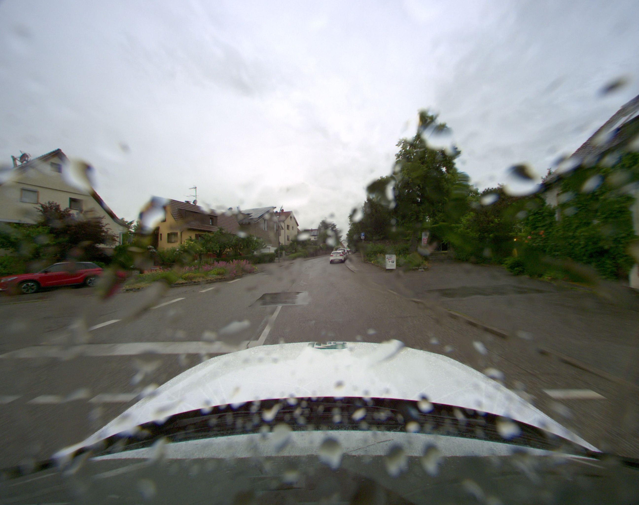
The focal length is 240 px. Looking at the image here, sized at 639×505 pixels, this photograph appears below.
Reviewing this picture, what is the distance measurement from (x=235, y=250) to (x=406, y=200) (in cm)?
1994

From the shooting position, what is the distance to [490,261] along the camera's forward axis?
17.7 meters

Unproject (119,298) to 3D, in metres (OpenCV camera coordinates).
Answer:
(-8.12, 1.86, 9.51)

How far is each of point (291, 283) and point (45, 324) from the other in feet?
26.2

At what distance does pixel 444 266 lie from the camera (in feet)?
56.6

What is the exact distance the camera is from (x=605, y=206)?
24.1 ft

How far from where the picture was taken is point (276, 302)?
7482 millimetres

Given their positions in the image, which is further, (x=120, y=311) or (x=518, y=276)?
(x=518, y=276)

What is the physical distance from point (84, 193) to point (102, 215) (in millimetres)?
1938

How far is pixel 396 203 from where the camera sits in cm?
2075

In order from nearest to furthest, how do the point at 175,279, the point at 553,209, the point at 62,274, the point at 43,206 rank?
the point at 553,209
the point at 175,279
the point at 62,274
the point at 43,206

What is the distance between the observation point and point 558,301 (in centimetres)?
599

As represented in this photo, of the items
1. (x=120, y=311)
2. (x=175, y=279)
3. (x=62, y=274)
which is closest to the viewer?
(x=120, y=311)

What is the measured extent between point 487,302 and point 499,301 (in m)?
0.44

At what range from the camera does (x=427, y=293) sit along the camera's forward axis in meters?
7.62

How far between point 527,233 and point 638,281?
500 centimetres

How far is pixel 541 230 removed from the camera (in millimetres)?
10337

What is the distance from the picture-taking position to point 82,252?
52.3 ft

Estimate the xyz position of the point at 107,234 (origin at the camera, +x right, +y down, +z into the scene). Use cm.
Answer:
(-1553, -116, 1711)

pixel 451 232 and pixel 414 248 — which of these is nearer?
pixel 414 248

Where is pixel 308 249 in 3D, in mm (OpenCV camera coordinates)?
(-3518, -318, 55532)

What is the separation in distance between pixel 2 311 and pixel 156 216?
22266 mm

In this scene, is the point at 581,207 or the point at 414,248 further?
the point at 414,248
